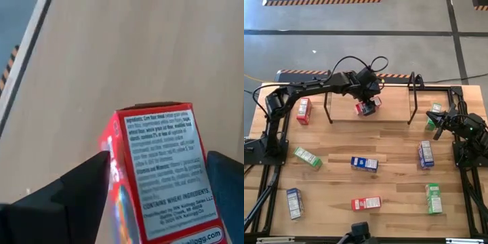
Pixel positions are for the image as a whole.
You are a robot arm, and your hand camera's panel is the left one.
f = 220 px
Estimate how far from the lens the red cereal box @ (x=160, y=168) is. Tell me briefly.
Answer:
From the lens, the red cereal box @ (x=160, y=168) is about 9.9 centimetres away.
